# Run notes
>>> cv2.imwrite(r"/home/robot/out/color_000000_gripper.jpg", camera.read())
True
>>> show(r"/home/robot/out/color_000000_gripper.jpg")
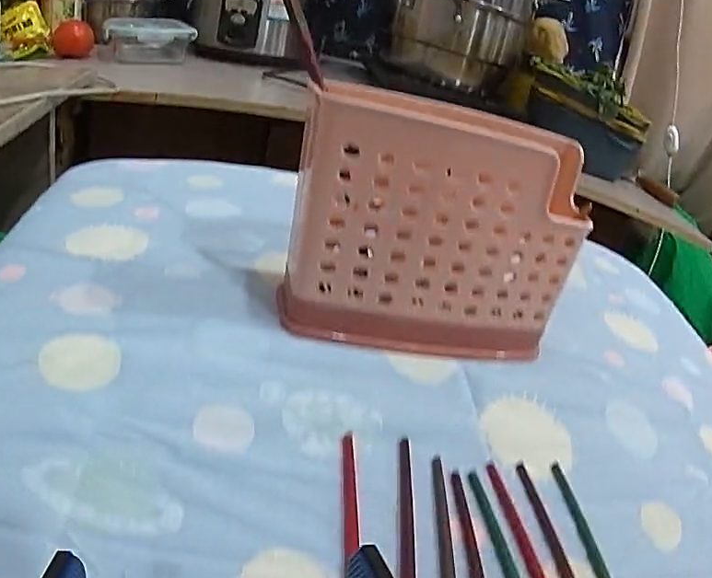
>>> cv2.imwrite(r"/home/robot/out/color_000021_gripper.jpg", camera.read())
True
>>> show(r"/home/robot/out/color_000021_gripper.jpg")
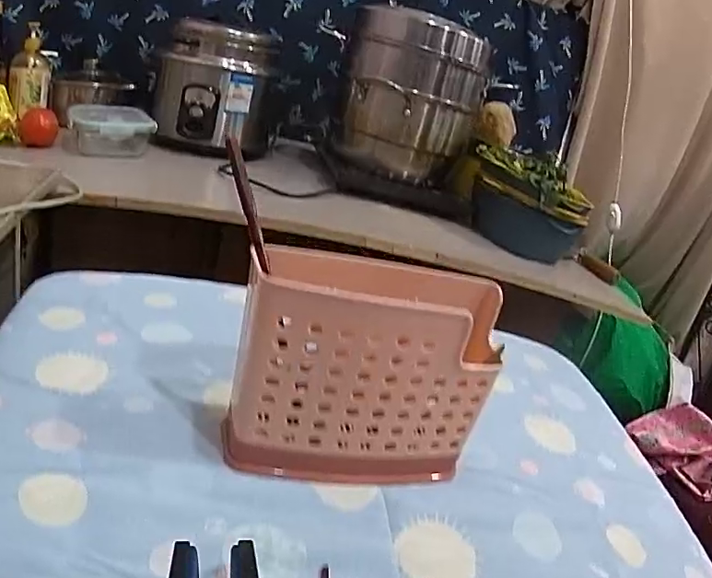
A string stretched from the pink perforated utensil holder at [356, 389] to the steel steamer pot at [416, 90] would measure 75.2 centimetres.
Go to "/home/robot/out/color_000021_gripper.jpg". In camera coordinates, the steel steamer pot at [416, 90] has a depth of 97.4 centimetres.
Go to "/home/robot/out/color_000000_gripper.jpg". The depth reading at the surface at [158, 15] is 104.3 centimetres.
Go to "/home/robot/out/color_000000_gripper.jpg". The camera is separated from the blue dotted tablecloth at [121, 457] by 22.8 centimetres.
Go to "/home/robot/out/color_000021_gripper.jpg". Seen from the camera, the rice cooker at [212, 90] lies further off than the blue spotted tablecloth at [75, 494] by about 66.9 centimetres.
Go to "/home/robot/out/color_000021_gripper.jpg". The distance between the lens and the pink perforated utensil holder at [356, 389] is 36.2 centimetres.
